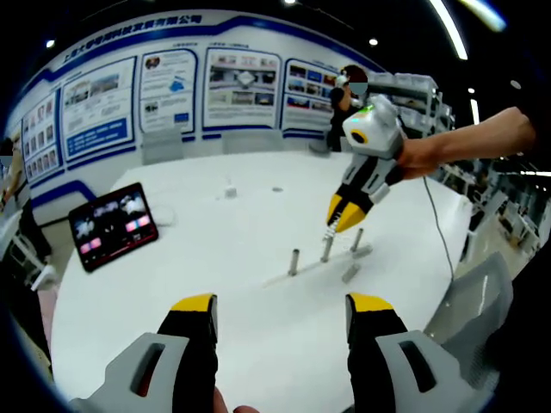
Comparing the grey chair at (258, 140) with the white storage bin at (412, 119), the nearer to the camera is the grey chair.
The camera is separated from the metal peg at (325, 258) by 35.0 centimetres.
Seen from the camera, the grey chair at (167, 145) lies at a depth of 152.8 centimetres.
